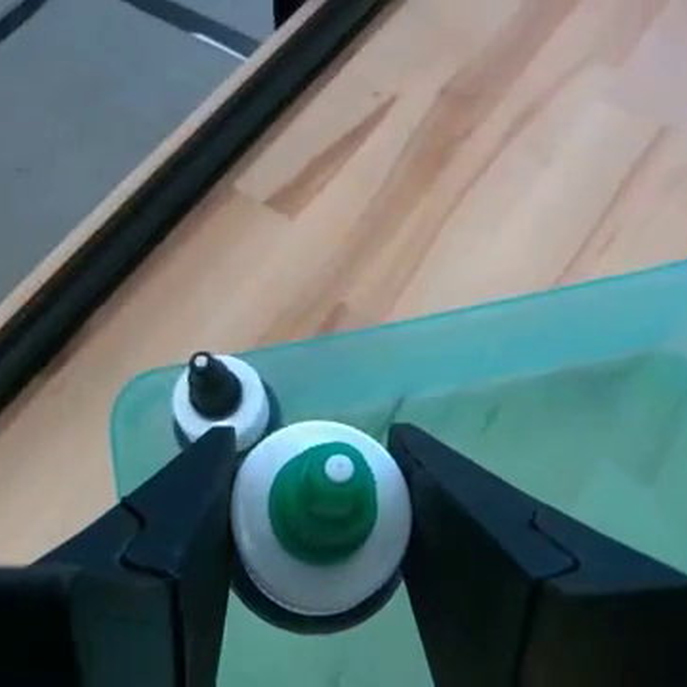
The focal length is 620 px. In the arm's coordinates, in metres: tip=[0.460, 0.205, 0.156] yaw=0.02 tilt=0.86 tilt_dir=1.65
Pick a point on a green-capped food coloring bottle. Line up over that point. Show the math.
Green-capped food coloring bottle: at (319, 504)
Going straight down, the gripper lands at: (318, 456)
Gap right in the image ≈ 0.000 m
Gap up in the image ≈ -0.015 m
Image right, in the arm's axes = (cos(yaw), sin(yaw)) = (cos(0.02), sin(0.02)) = (1.000, 0.020)
Image up, in the arm's axes = (-sin(yaw), cos(yaw)) = (-0.020, 1.000)
Move = gap right × image right + gap up × image up = 0.000 × (1.000, 0.020) + (-0.015) × (-0.020, 1.000) = (0.000, -0.015) m
Target = tip + move = (0.460, 0.205) + (0.000, -0.015) = (0.460, 0.190) m
Length of the move = √(0.000² + (-0.015)²) = 0.015 m
Lined up before moving (within 0.02 m)? 0.015 < 0.02, so yes
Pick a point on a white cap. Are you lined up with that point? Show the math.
White cap: at (252, 399)
Going straight down, the gripper lands at: (318, 456)
Gap right in the image ≈ -0.017 m
Gap up in the image ≈ 0.036 m
Image right, in the arm's axes = (cos(yaw), sin(yaw)) = (cos(0.02), sin(0.02)) = (1.000, 0.020)
Image up, in the arm's axes = (-sin(yaw), cos(yaw)) = (-0.020, 1.000)
Move = gap right × image right + gap up × image up = -0.017 × (1.000, 0.020) + 0.036 × (-0.020, 1.000) = (-0.018, 0.036) m
Target = tip + move = (0.460, 0.205) + (-0.018, 0.036) = (0.442, 0.241) m
Length of the move = √((-0.018)² + 0.036²) = 0.040 m
Lined up (within 0.02 m)? 0.040 ≥ 0.02, so no
